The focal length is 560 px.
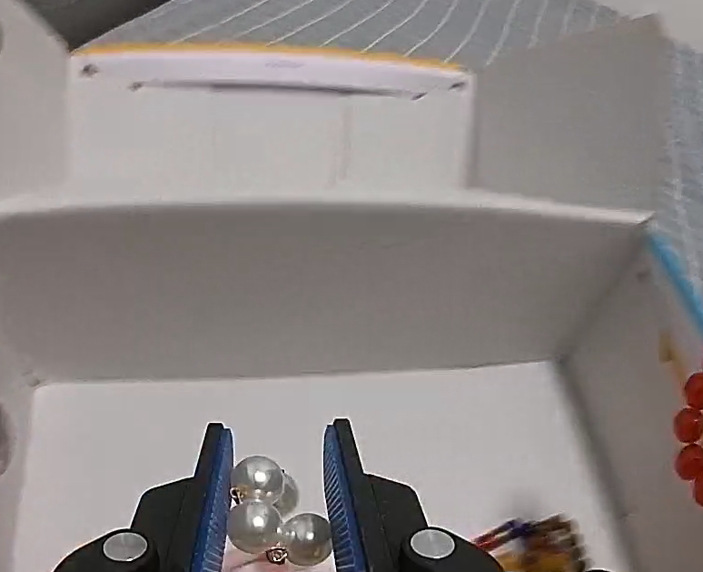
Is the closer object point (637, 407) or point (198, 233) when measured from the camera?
point (198, 233)

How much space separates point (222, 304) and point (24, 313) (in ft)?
0.314

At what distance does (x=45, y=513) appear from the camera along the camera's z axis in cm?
22.3

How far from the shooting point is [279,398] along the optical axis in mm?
297

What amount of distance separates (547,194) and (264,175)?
0.218 metres

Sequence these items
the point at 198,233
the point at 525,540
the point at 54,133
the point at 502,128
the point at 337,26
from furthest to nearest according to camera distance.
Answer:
the point at 337,26, the point at 502,128, the point at 54,133, the point at 525,540, the point at 198,233

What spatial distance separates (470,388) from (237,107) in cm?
27.7

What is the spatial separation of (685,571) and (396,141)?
38.3 cm

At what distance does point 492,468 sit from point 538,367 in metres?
0.085

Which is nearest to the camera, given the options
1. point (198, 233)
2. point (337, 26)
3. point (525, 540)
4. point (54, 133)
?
point (198, 233)

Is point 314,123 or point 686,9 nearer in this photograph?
point 314,123

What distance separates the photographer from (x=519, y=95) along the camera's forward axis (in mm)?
409

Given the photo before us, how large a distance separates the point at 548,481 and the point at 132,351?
238mm

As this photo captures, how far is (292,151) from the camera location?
17.39 inches

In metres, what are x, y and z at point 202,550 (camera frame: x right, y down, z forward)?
(-0.022, 0.040, 0.076)

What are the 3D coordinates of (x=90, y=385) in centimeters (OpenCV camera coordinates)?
(-14.1, 5.4, 27.6)

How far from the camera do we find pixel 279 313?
0.268 metres

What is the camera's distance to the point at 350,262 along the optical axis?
253 mm

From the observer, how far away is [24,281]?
0.217m

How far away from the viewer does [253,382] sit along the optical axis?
301 mm

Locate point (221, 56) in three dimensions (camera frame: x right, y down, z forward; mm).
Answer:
(-100, -185, 413)

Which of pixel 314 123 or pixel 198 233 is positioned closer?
pixel 198 233

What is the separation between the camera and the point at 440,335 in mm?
305
